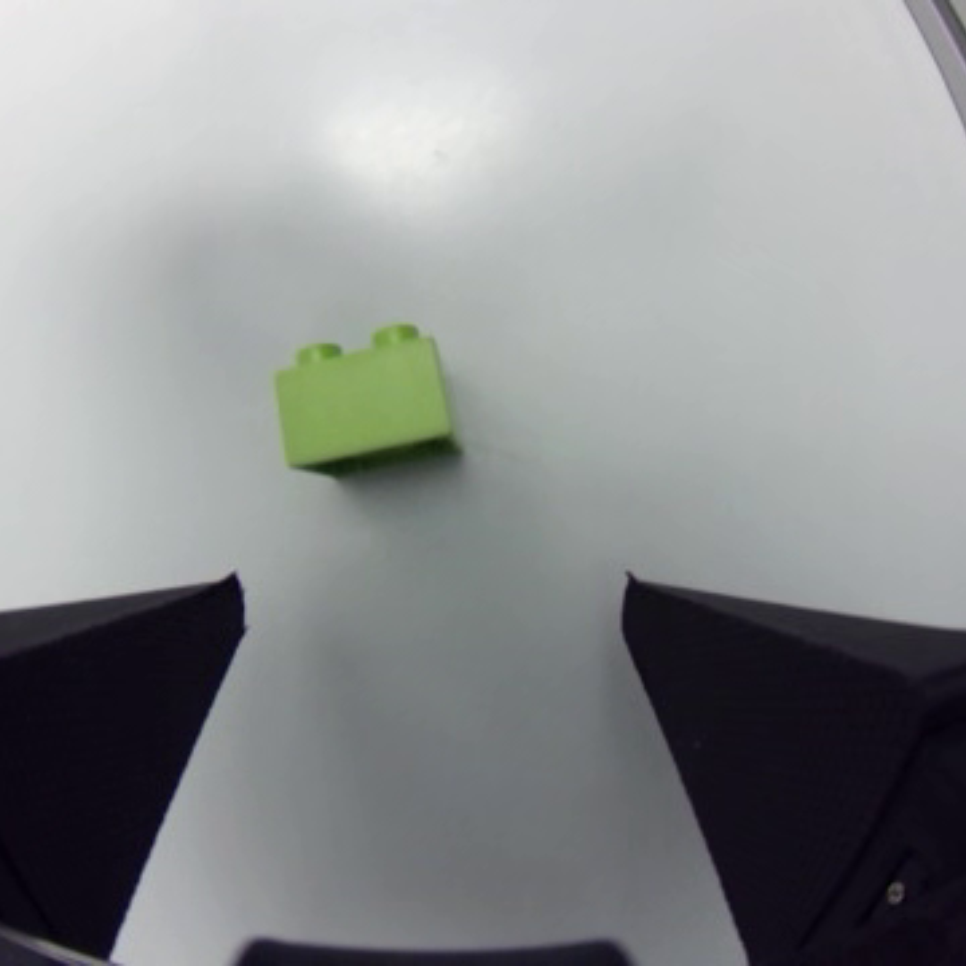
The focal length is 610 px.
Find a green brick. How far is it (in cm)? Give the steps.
Pixel: (363, 406)
Edge pixels: (280, 416), (443, 384)
Apparent span = sqrt((443 - 280)^2 + (416 - 384)^2) = 166 px
Actual span ≈ 3.2 cm
Distance from the camera = focal length * actual span / apparent span = 610 * 3.2 / 166 = 11.8 cm
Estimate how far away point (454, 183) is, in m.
0.15
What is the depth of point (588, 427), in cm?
13.7
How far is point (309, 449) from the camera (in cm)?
11.2
